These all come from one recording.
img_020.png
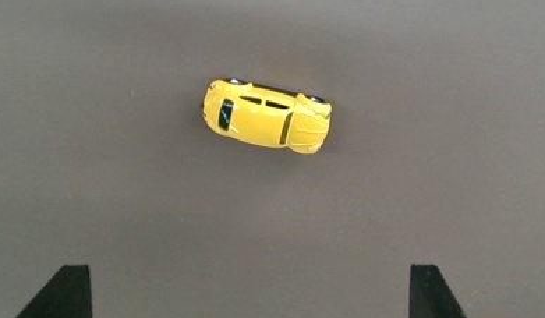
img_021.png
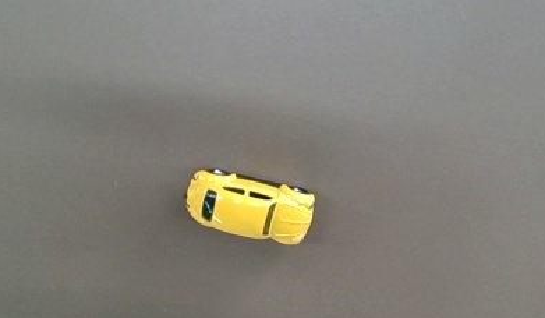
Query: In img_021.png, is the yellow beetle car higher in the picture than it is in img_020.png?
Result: No
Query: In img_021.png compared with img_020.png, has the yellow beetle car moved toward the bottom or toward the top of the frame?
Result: Toward the bottom
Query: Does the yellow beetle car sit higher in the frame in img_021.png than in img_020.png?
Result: No
